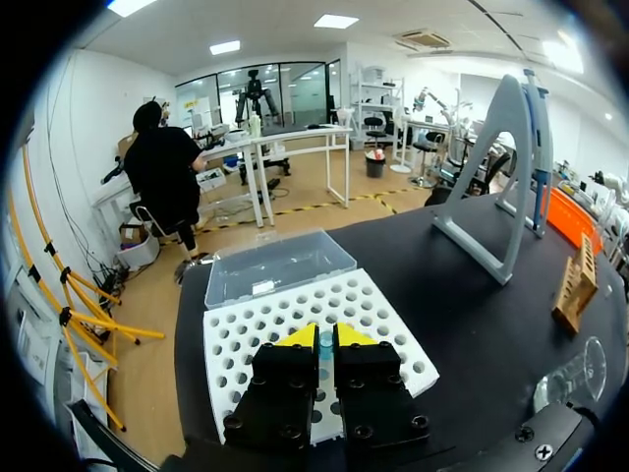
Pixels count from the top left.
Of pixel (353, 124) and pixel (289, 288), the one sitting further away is pixel (353, 124).
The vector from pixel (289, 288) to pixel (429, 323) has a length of 0.15 metres.
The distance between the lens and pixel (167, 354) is 0.83 metres.
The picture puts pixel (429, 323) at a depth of 0.19 metres.
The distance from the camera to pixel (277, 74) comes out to 3.90 metres.
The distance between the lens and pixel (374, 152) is 2.43 metres.
